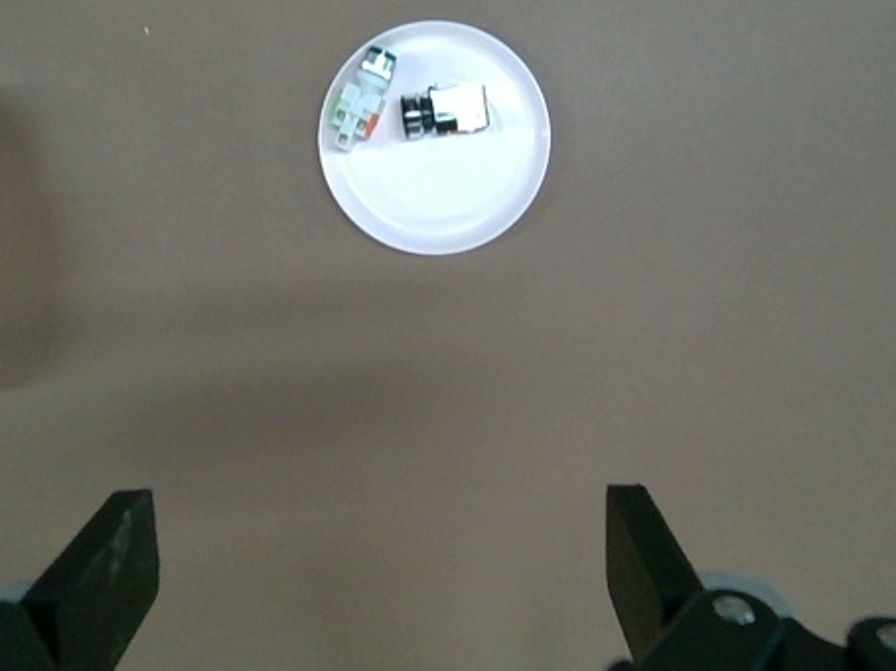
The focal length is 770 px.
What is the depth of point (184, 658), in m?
0.667
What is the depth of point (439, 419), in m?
0.643
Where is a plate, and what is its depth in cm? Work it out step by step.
Location: (437, 192)
Edge pixels: (318, 138), (549, 138)
Size in pixels = 549 - 318 = 231 px
Real size: about 18.4 cm
Depth = focal length * real size / size in pixels = 770 * 18.4 / 231 = 61.3 cm
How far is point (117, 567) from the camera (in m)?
0.131
